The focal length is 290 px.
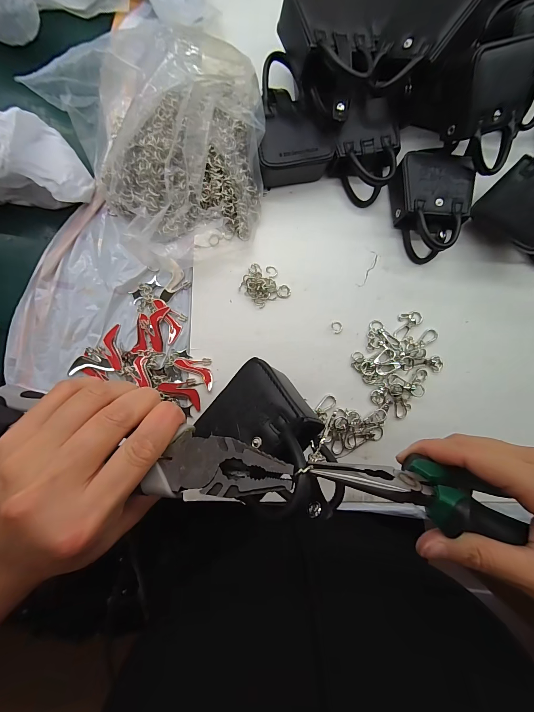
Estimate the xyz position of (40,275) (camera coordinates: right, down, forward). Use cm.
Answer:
(-22.2, -7.9, 28.7)

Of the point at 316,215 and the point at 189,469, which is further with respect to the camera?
the point at 316,215

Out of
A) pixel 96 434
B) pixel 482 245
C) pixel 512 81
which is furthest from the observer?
pixel 482 245

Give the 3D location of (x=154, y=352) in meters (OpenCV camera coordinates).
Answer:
(-0.115, -0.003, 0.300)

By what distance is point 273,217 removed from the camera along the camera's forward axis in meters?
0.313

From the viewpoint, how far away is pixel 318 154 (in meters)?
0.281

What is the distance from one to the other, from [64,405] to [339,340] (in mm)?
248

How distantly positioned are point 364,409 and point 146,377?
0.747ft

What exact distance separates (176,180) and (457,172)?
277 millimetres

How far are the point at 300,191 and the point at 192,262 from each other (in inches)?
5.50

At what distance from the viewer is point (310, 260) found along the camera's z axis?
0.317 meters

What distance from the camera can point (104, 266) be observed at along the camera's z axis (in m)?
0.300

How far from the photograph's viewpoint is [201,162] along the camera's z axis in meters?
0.286

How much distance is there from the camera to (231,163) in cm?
29.1

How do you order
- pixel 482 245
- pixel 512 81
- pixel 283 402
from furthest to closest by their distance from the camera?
pixel 482 245 > pixel 512 81 > pixel 283 402

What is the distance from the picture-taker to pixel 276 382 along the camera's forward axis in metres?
0.188

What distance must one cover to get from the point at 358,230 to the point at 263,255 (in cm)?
10.8

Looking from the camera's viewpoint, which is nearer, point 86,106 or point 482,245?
point 86,106

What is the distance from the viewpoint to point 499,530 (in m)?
0.152

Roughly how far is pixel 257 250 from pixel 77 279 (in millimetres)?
185

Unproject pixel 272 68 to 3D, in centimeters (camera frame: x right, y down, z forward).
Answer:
(0.5, -26.6, 27.1)

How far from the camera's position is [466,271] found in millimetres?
336

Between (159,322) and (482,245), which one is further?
(482,245)
